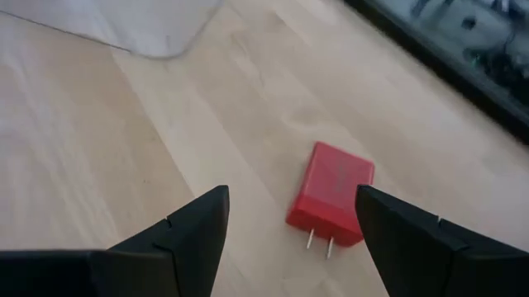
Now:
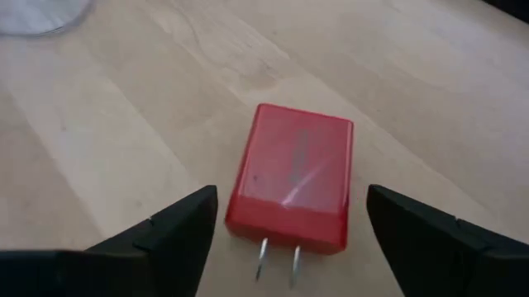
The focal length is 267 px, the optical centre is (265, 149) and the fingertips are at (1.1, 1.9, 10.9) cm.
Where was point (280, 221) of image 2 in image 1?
[328, 214]
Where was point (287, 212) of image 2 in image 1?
[332, 210]
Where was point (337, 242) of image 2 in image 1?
[360, 232]
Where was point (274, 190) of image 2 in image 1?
[324, 194]
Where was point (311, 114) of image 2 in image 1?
[348, 155]
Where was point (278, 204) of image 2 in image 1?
[327, 204]
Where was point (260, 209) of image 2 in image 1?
[316, 204]
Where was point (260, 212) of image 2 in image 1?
[316, 206]
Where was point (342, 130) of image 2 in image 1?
[367, 169]
